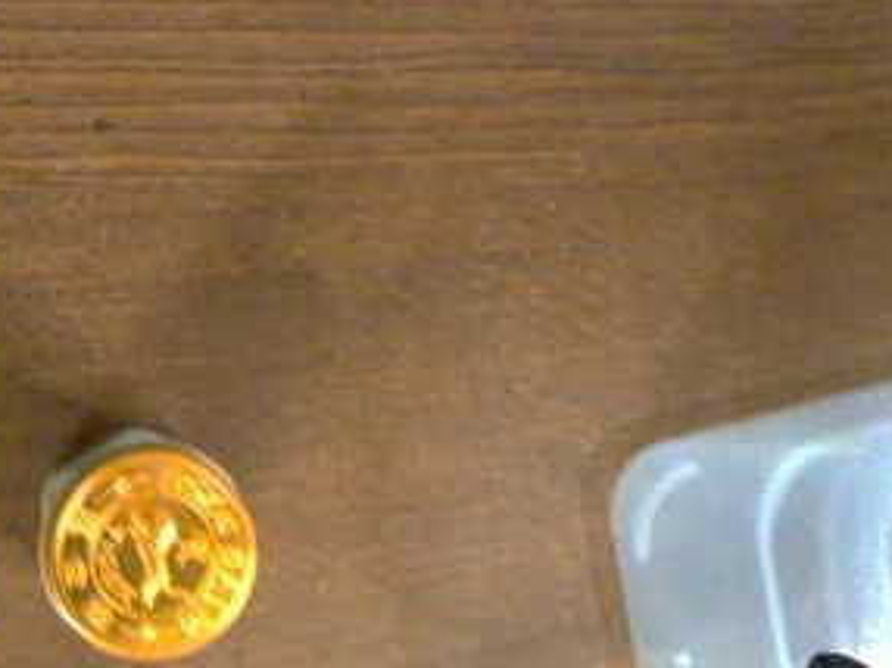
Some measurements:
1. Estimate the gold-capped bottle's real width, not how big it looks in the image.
approximately 0.040 m
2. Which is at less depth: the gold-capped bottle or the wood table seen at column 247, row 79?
the gold-capped bottle
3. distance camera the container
approximately 0.280 m
